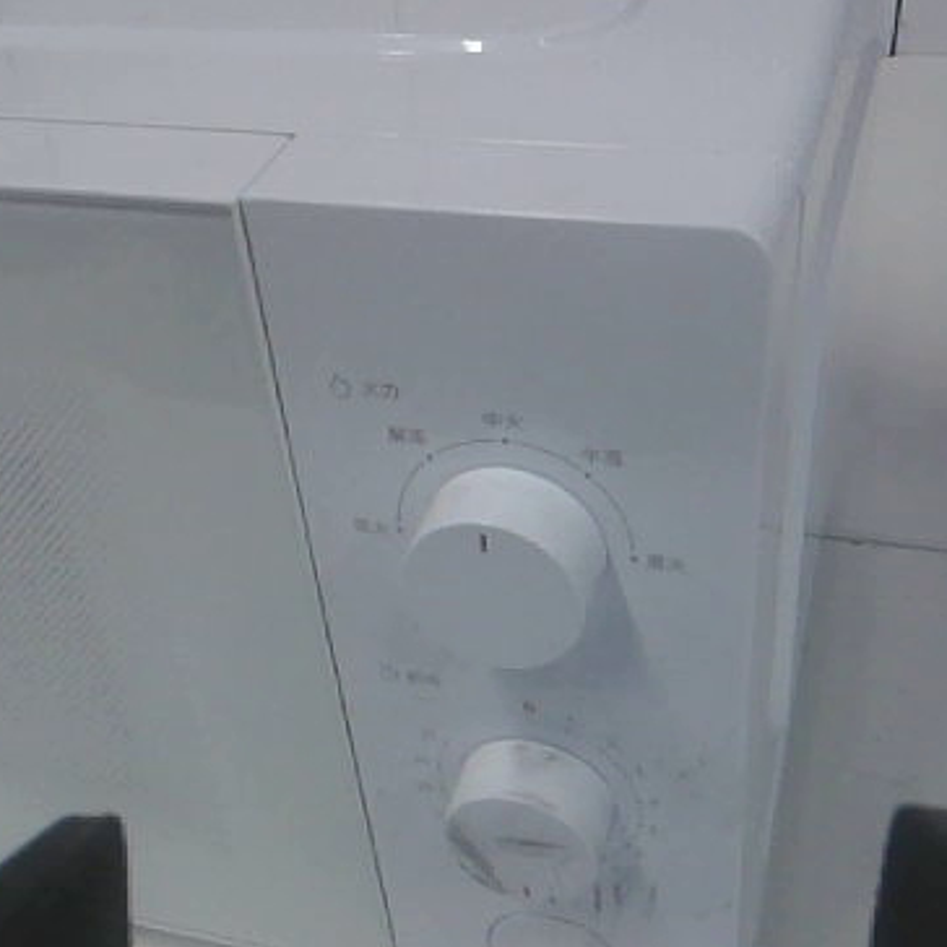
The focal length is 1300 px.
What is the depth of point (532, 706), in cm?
28.5
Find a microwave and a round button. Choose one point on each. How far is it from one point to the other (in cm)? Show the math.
Microwave: at (245, 422), depth ≈ 25.7 cm
Round button: at (506, 563), depth ≈ 24.0 cm
Offset across the image ≈ 5.9 cm
Depth offset = 25.7 − 24.0 = 1.7 cm
Total distance = √(offset across the image² + depth offset²) = √(5.9² + 1.7²) = 6.1 cm
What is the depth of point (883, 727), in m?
0.457
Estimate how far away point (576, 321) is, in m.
0.224
